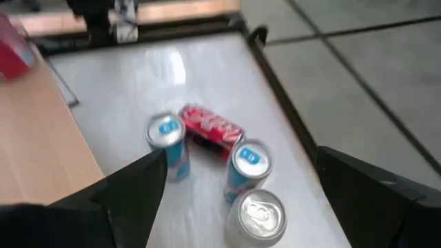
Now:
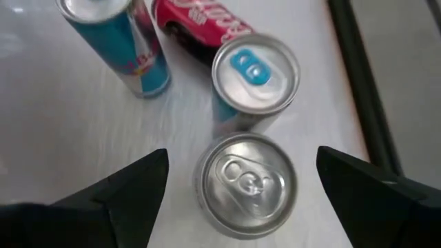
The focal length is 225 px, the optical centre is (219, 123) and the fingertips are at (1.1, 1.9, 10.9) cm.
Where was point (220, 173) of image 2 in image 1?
[247, 212]
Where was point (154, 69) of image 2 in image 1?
[185, 162]
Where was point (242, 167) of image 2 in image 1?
[256, 206]
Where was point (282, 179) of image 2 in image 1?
[277, 208]
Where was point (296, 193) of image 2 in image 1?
[285, 213]
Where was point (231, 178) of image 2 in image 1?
[253, 213]
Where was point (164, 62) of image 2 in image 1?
[189, 157]
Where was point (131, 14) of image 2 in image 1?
[182, 139]
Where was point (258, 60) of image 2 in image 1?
[252, 151]
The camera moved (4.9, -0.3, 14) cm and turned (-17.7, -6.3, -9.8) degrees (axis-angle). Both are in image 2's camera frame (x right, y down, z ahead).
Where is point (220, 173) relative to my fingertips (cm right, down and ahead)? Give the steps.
In image 1: (247, 212)
Lens distortion: small
Corrected for the turn = (247, 212) rotated by (17.7, 6.3, 9.8) degrees = (261, 145)
Disparity in x = 261 − 220 = 41 px
Pixels from centre = 261 − 219 = 42 px
Depth = (focal length × move right − pixels from centre × move ahead) ÷ disparity = (225 × 4.9 − 42 × 14) ÷ 41 = (1102.5 − 588) ÷ 41 = 514.5 ÷ 41 = 12.5 cm
Right of the camera = (x − centre x) × depth ÷ focal length = (220 − 219) × 12.5 ÷ 225 = 0.1 cm
Down from the camera = (y − centre y) × depth ÷ focal length = (173 − 123) × 12.5 ÷ 225 = 2.8 cm
From the fingertips = (right, down, depth) − fingertips = (0.1, 2.8, 12.5) − (1.1, 1.9, 10.9) = (-1.0, 0.9, 1.6) cm
If I closed now, would that point be between the fingertips? maybe
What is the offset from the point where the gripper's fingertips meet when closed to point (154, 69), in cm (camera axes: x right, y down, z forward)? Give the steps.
In image 1: (185, 162)
Lens distortion: small
Corrected for the turn = (185, 162) rotated by (17.7, 6.3, 9.8) degrees = (210, 88)
Disparity in x = 210 − 154 = 56 px
Pixels from centre = 210 − 219 = -9 px
Depth = (focal length × move right − pixels from centre × move ahead) ÷ disparity = (225 × 4.9 − (-9) × 14) ÷ 56 = (1102.5 − (-126)) ÷ 56 = 1228.5 ÷ 56 = 21.9 cm
Right of the camera = (x − centre x) × depth ÷ focal length = (154 − 219) × 21.9 ÷ 225 = -6.3 cm
Down from the camera = (y − centre y) × depth ÷ focal length = (69 − 123) × 21.9 ÷ 225 = -5.3 cm
From the fingertips = (right, down, depth) − fingertips = (-6.3, -5.3, 21.9) − (1.1, 1.9, 10.9) = (-7.4, -7.2, 11.0) cm
If I closed now, would that point be between the fingertips? no
